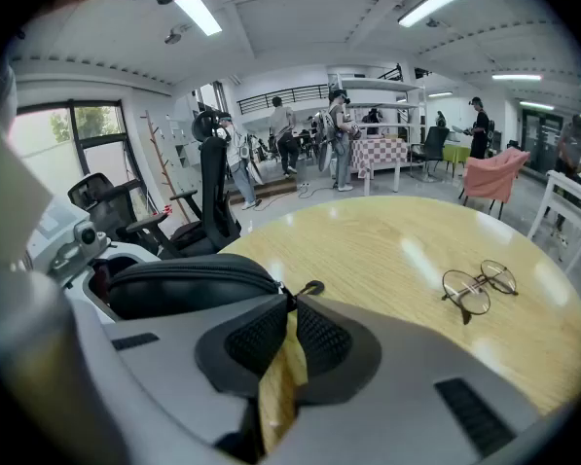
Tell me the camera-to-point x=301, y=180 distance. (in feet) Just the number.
10.5
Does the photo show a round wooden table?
Yep
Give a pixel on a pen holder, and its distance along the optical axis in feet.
Not in this picture
